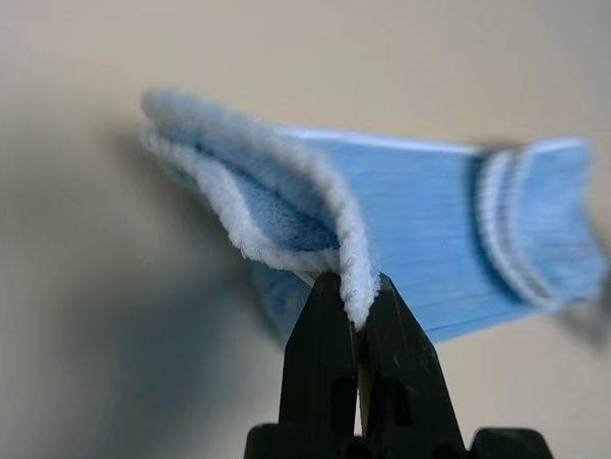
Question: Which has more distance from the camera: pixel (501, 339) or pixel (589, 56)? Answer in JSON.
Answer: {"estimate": "pixel (589, 56)"}

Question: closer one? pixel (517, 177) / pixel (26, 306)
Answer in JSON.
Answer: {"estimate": "pixel (26, 306)"}

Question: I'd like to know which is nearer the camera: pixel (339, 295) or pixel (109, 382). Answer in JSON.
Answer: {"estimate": "pixel (339, 295)"}

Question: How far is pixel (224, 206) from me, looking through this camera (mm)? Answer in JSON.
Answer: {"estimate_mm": 120}

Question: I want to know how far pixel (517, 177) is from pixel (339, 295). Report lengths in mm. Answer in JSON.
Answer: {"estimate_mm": 203}

